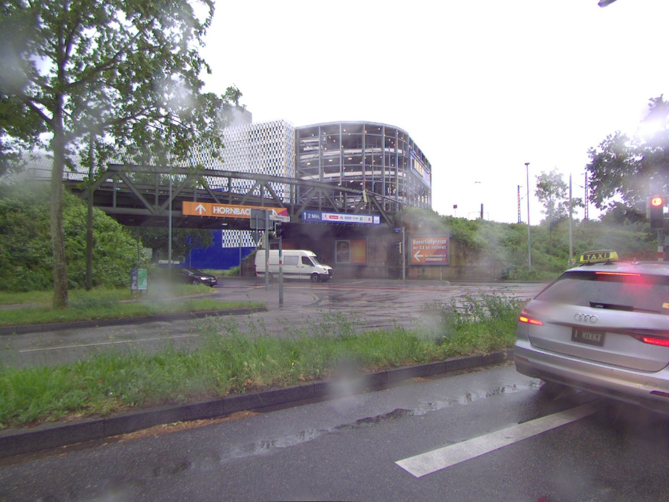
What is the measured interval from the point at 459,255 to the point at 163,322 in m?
33.2

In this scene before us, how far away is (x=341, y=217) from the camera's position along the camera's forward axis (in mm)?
39488

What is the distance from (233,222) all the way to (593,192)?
49.9 metres

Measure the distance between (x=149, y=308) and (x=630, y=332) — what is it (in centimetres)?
1100

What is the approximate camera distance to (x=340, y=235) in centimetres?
4425

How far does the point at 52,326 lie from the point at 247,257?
39.7m

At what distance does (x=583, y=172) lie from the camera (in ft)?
206

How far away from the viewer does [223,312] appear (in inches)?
501

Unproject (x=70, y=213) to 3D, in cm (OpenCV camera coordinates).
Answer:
(-1578, -212, 2388)

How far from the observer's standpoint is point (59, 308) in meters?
10.6

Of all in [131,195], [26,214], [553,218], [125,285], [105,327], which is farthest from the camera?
[553,218]

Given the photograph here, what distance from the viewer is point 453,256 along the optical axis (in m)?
40.4

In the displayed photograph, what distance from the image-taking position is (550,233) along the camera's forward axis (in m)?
50.8

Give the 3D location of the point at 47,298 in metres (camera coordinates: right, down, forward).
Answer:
(-8.07, 1.29, 11.15)

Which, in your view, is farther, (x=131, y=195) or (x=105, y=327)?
(x=131, y=195)

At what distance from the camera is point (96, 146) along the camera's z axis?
15.6 metres

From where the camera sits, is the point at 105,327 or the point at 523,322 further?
the point at 105,327

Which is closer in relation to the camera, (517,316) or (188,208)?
(517,316)

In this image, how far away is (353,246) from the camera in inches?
1727

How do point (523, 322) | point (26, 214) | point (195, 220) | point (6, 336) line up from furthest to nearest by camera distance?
point (195, 220) > point (26, 214) > point (6, 336) > point (523, 322)

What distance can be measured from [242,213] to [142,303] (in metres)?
22.5

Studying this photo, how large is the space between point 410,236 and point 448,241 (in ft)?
11.9

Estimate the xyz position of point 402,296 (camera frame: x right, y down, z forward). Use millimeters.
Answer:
(2953, 1911, 18060)
